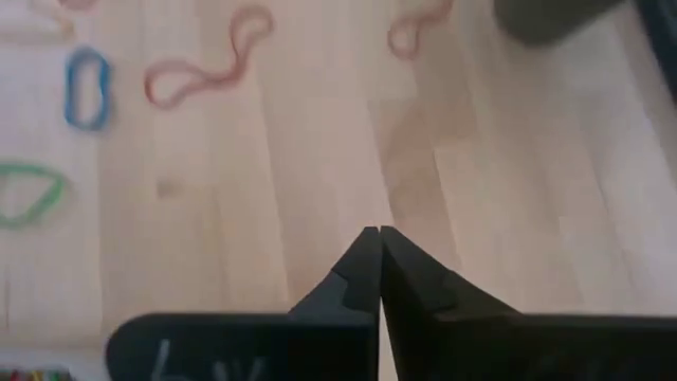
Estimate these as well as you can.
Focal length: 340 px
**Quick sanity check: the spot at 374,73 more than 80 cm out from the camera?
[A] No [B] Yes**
[A]

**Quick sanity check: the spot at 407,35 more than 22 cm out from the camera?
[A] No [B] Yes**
[B]

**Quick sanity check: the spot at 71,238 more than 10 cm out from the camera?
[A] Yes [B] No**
[A]

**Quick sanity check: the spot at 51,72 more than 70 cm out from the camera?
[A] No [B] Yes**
[A]

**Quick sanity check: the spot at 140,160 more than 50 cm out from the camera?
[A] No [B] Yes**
[A]

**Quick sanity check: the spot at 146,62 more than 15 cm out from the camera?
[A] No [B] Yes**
[B]

